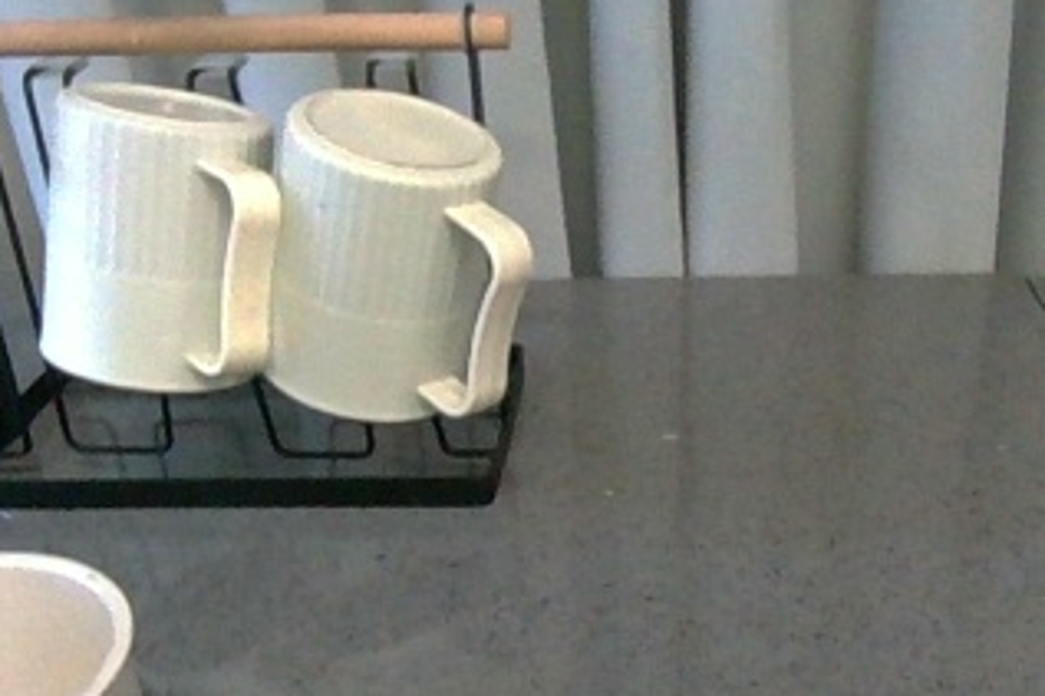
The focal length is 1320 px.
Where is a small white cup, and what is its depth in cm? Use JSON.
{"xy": [163, 196], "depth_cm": 45.1}
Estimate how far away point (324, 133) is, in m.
0.441
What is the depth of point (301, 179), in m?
0.438
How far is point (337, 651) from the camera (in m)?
0.445
